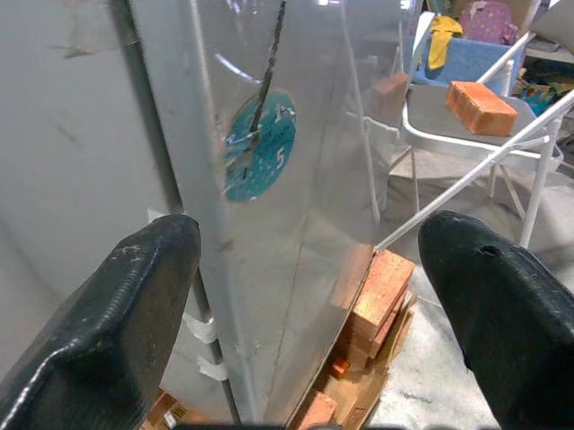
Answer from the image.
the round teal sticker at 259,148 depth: 9 inches
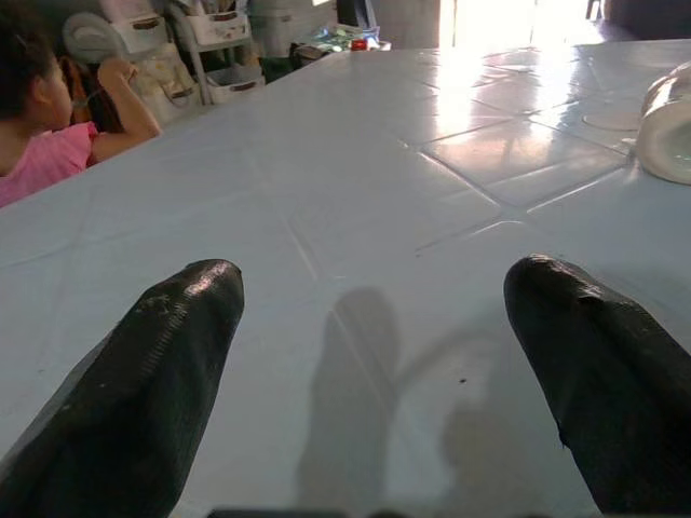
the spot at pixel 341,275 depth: 8 inches
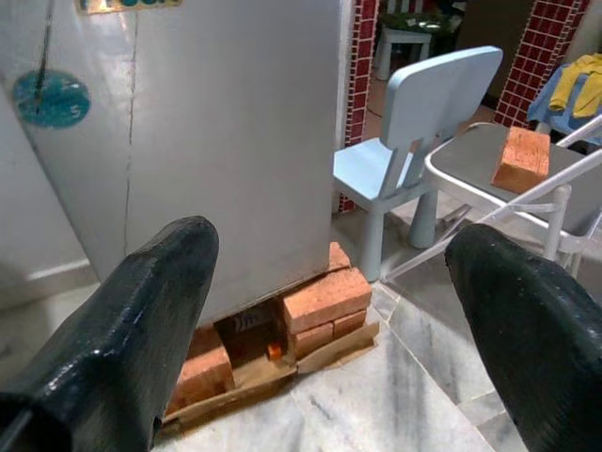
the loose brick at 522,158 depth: 31 inches
